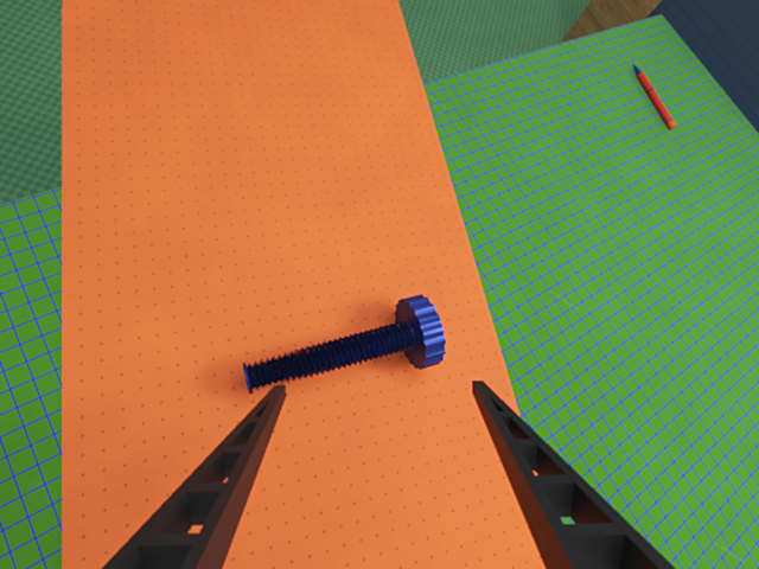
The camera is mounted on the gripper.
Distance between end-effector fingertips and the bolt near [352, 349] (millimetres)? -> 88 millimetres
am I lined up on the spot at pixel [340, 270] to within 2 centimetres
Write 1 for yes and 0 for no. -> 0
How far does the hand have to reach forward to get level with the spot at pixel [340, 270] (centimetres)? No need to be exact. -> 14 centimetres
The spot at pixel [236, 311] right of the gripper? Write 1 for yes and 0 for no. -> 0
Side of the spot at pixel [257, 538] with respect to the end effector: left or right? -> Left
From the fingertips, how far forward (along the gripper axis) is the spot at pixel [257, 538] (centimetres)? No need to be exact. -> 4 centimetres
